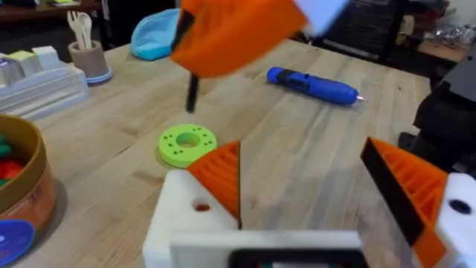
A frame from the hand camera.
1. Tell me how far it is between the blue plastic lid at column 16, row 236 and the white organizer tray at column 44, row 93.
About 0.294 m.
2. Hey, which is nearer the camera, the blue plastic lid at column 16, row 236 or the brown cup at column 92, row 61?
The blue plastic lid.
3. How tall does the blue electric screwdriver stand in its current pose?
About 0.043 m.
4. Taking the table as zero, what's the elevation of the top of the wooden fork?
About 0.114 m.
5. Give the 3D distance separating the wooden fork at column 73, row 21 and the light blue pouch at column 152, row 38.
About 0.176 m.
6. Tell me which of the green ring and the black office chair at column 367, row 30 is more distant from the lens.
The black office chair.
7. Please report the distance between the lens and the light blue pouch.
About 0.659 m.
